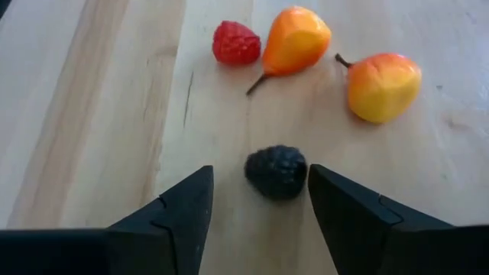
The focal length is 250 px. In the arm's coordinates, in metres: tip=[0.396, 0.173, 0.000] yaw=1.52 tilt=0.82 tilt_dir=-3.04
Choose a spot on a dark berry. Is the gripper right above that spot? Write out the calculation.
Dark berry: pixel (276, 172)
Spot straight below the gripper: (267, 178)
Error right in the image ≈ 0.004 m
Error up in the image ≈ 0.000 m
Image right, in the arm's axes = (cos(yaw), sin(yaw)) = (cos(1.52), sin(1.52)) = (0.051, 0.999)
Image up, in the arm's axes = (-sin(yaw), cos(yaw)) = (-0.999, 0.051)
Move = error right × image right + error up × image up = 0.004 × (0.051, 0.999) + 0.000 × (-0.999, 0.051) = (0.000, 0.004) m
New position = tip + move = (0.396, 0.173) + (0.000, 0.004) = (0.396, 0.177) m
Distance to move = √(0.000² + 0.004²) = 0.004 m
Lined up (within 0.02 m)? 0.004 < 0.02, so yes
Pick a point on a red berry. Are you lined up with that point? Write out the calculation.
Red berry: pixel (236, 42)
Spot straight below the gripper: (267, 178)
Error right in the image ≈ -0.013 m
Error up in the image ≈ 0.069 m
Image right, in the arm's axes = (cos(yaw), sin(yaw)) = (cos(1.52), sin(1.52)) = (0.051, 0.999)
Image up, in the arm's axes = (-sin(yaw), cos(yaw)) = (-0.999, 0.051)
Move = error right × image right + error up × image up = -0.013 × (0.051, 0.999) + 0.069 × (-0.999, 0.051) = (-0.070, -0.009) m
New position = tip + move = (0.396, 0.173) + (-0.070, -0.009) = (0.326, 0.164) m
Distance to move = √((-0.070)² + (-0.009)²) = 0.071 m
Lined up (within 0.02 m)? 0.071 ≥ 0.02, so no
